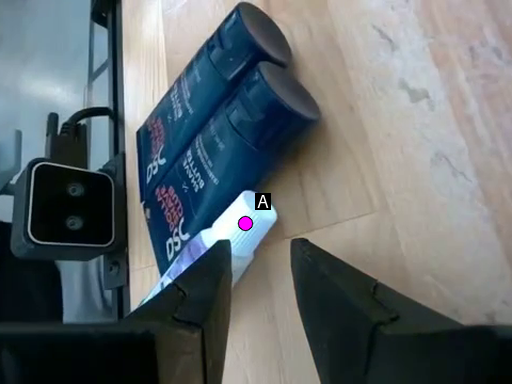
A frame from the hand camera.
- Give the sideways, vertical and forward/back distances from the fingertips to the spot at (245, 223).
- 0.4 cm left, then 0.6 cm up, then 0.9 cm forward
